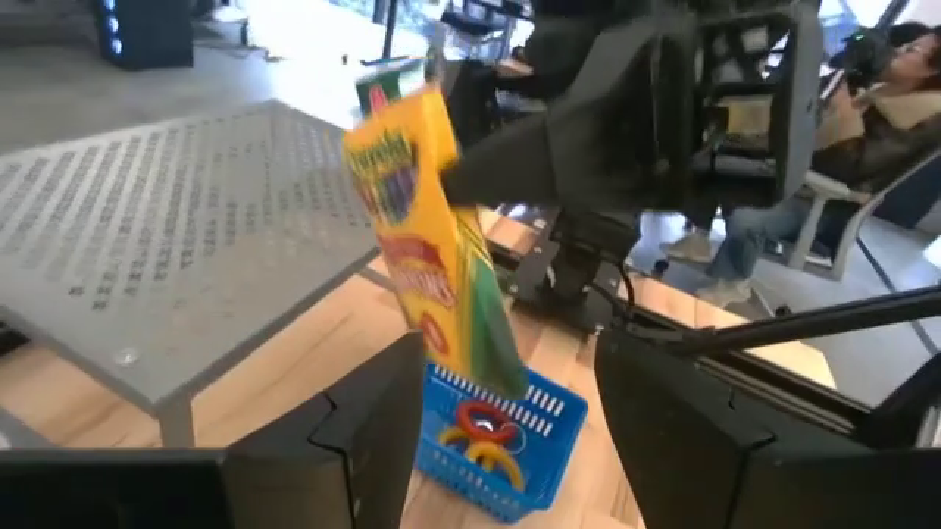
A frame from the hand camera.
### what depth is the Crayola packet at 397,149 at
I'd say 148 mm.

